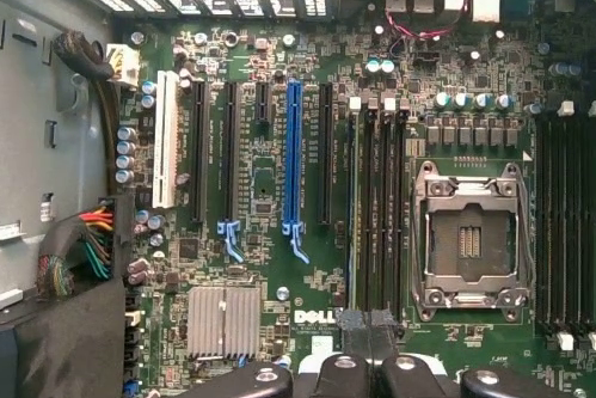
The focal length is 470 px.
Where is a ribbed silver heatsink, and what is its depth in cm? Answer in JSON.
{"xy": [223, 319], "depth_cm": 29.6}
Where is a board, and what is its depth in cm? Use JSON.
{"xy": [320, 44], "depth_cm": 31.4}
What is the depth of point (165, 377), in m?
0.301
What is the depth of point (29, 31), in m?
0.228
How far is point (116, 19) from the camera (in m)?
0.310
